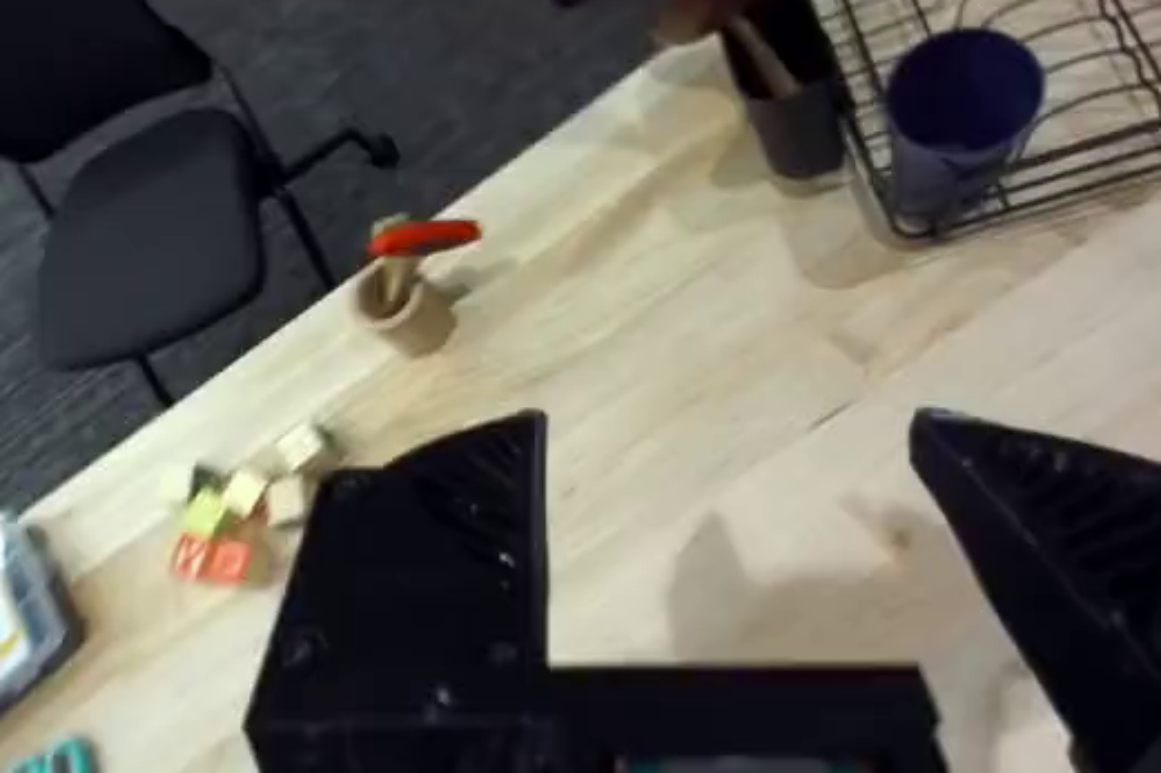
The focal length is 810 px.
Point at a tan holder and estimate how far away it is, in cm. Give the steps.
Position in the image: (415, 328)
Edges: (360, 271), (445, 340)
Apparent size = √((445 − 360)² + (340 − 271)²) = 109 px
Real size ≈ 7.9 cm
Distance = focal length × real size ÷ apparent size = 810 × 7.9 ÷ 109 = 58.7 cm
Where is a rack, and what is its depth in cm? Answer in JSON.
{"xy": [1144, 38], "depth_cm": 52.7}
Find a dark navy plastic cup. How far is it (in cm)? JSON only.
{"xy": [966, 81], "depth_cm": 46.2}
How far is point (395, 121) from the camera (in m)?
1.868
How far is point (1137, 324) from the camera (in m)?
0.476
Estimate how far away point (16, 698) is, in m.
0.626
